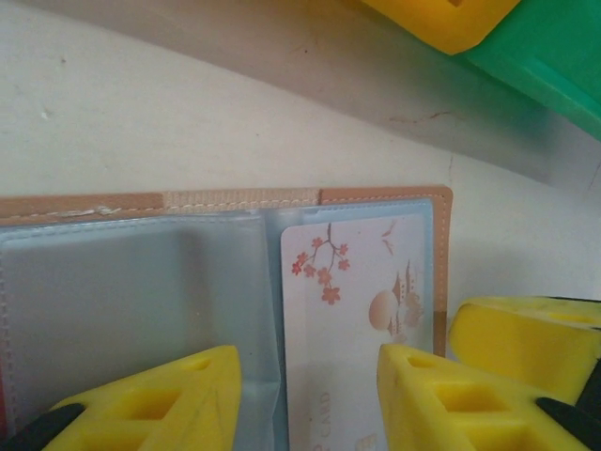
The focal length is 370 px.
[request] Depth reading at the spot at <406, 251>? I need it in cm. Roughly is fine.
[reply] About 13 cm.
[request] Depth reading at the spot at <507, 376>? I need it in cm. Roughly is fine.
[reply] About 10 cm.
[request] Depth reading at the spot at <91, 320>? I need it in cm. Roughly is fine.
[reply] About 8 cm.
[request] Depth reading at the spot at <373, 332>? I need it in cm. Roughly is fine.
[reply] About 12 cm.
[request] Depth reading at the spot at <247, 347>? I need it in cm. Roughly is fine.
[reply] About 10 cm.
